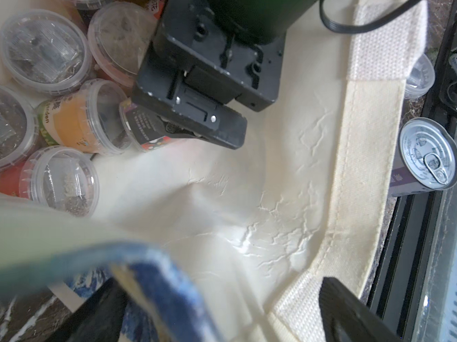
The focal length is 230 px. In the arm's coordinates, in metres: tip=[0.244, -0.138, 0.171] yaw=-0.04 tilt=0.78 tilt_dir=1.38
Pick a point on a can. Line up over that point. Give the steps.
Can: pixel (427, 155)
Spot straight below the gripper: (201, 254)
Offset right in the image ≈ 0.232 m
Offset up in the image ≈ 0.093 m
Image right, in the arm's axes = (cos(yaw), sin(yaw)) = (cos(-0.04), sin(-0.04)) = (0.999, -0.040)
Image up, in the arm's axes = (-sin(yaw), cos(yaw)) = (0.040, 0.999)
Move = offset right × image right + offset up × image up = 0.232 × (0.999, -0.040) + 0.093 × (0.040, 0.999) = (0.235, 0.084) m
New position = tip + move = (0.244, -0.138) + (0.235, 0.084) = (0.479, -0.054) m
Distance to move = √(0.235² + 0.084²) = 0.250 m
Lined up before the move (within 0.02 m)? 0.250 ≥ 0.02, so no
